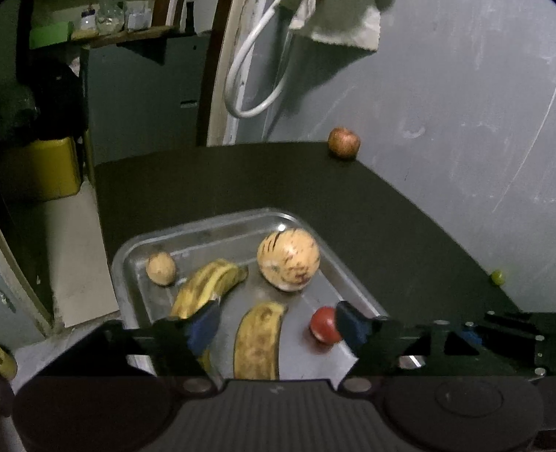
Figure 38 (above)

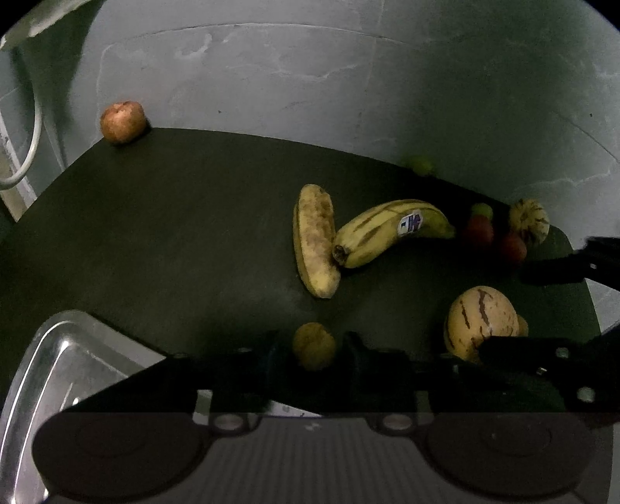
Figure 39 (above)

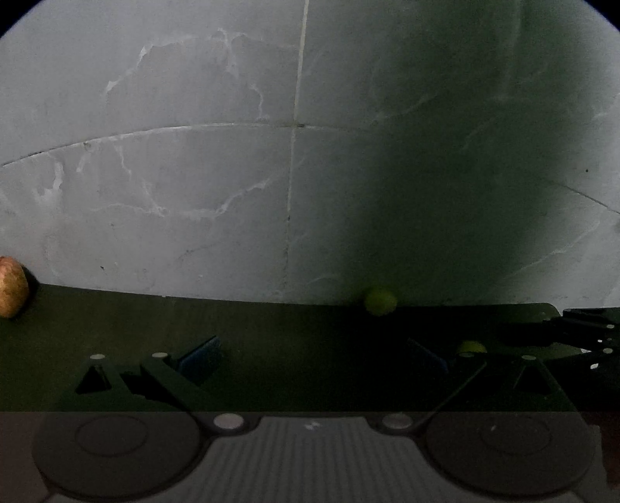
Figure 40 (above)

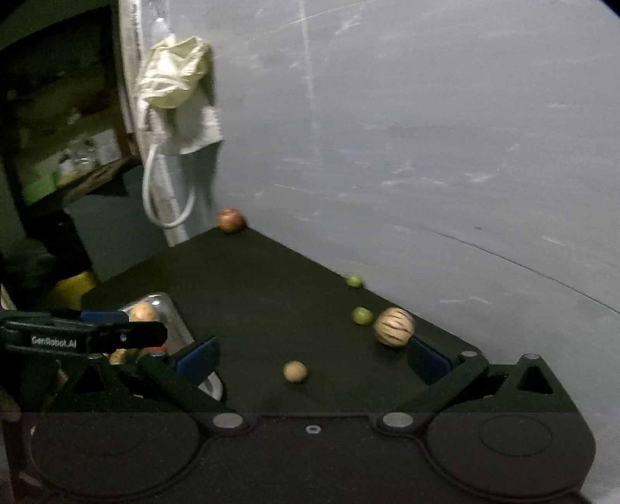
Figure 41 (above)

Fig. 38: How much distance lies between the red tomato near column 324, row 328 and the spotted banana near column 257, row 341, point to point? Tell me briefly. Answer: It comes to 0.060 m.
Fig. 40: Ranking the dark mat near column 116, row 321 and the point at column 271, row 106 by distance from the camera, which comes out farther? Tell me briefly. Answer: The dark mat near column 116, row 321 is more distant.
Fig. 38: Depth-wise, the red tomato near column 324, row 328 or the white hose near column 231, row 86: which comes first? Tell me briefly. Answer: The red tomato is nearer.
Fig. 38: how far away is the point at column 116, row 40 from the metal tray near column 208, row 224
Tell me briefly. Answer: My estimate is 0.852 m.
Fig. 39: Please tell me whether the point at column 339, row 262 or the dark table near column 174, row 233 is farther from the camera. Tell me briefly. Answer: The dark table near column 174, row 233 is deeper.
